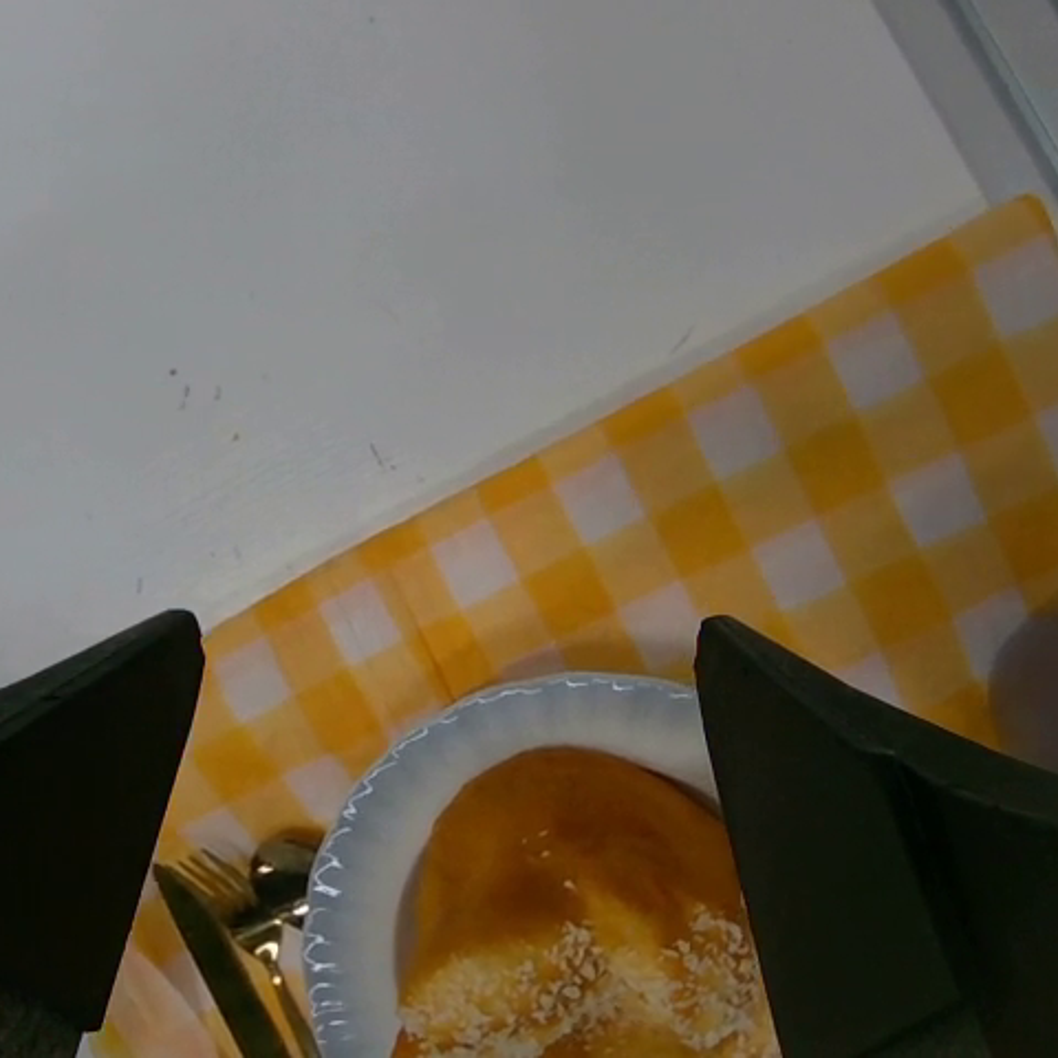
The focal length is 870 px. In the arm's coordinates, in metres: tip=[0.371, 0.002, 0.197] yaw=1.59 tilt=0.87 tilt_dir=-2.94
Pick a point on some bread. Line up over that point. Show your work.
Bread: pixel (578, 924)
Spot straight below the gripper: (562, 566)
Gap right in the picture ≈ 0.016 m
Gap up in the picture ≈ -0.086 m
Picture right, in the arm's axes = (cos(yaw), sin(yaw)) = (cos(1.59), sin(1.59)) = (-0.019, 1.000)
Picture up, in the arm's axes = (-sin(yaw), cos(yaw)) = (-1.000, -0.019)
Move = gap right × picture right + gap up × picture up = 0.016 × (-0.019, 1.000) + (-0.086) × (-1.000, -0.019) = (0.086, 0.018) m
New position = tip + move = (0.371, 0.002) + (0.086, 0.018) = (0.457, 0.020) m
Length of the move = √(0.086² + 0.018²) = 0.088 m
Lined up before moving (within 0.02 m)? 0.088 ≥ 0.02, so no
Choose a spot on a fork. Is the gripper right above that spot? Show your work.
Fork: pixel (225, 887)
Spot straight below the gripper: (562, 566)
Gap right in the picture ≈ -0.134 m
Gap up in the picture ≈ -0.131 m
Picture right, in the arm's axes = (cos(yaw), sin(yaw)) = (cos(1.59), sin(1.59)) = (-0.019, 1.000)
Picture up, in the arm's axes = (-sin(yaw), cos(yaw)) = (-1.000, -0.019)
Move = gap right × picture right + gap up × picture up = -0.134 × (-0.019, 1.000) + (-0.131) × (-1.000, -0.019) = (0.134, -0.132) m
New position = tip + move = (0.371, 0.002) + (0.134, -0.132) = (0.505, -0.130) m
Length of the move = √(0.134² + (-0.132)²) = 0.188 m
Lined up (within 0.02 m)? 0.188 ≥ 0.02, so no
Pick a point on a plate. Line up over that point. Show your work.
Plate: pixel (638, 717)
Spot straight below the gripper: (562, 566)
Gap right in the picture ≈ 0.028 m
Gap up in the picture ≈ -0.049 m
Picture right, in the arm's axes = (cos(yaw), sin(yaw)) = (cos(1.59), sin(1.59)) = (-0.019, 1.000)
Picture up, in the arm's axes = (-sin(yaw), cos(yaw)) = (-1.000, -0.019)
Move = gap right × picture right + gap up × picture up = 0.028 × (-0.019, 1.000) + (-0.049) × (-1.000, -0.019) = (0.048, 0.029) m
New position = tip + move = (0.371, 0.002) + (0.048, 0.029) = (0.419, 0.031) m
Length of the move = √(0.048² + 0.029²) = 0.056 m
Lined up before moving (within 0.02 m)? 0.056 ≥ 0.02, so no
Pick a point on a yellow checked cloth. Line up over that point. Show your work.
Yellow checked cloth: pixel (922, 463)
Spot straight below the gripper: (562, 566)
Gap right in the picture ≈ 0.122 m
Gap up in the picture ≈ 0.037 m
Picture right, in the arm's axes = (cos(yaw), sin(yaw)) = (cos(1.59), sin(1.59)) = (-0.019, 1.000)
Picture up, in the arm's axes = (-sin(yaw), cos(yaw)) = (-1.000, -0.019)
Move = gap right × picture right + gap up × picture up = 0.122 × (-0.019, 1.000) + 0.037 × (-1.000, -0.019) = (-0.039, 0.121) m
New position = tip + move = (0.371, 0.002) + (-0.039, 0.121) = (0.332, 0.123) m
Length of the move = √((-0.039)² + 0.121²) = 0.127 m
Lined up before moving (within 0.02 m)? 0.127 ≥ 0.02, so no
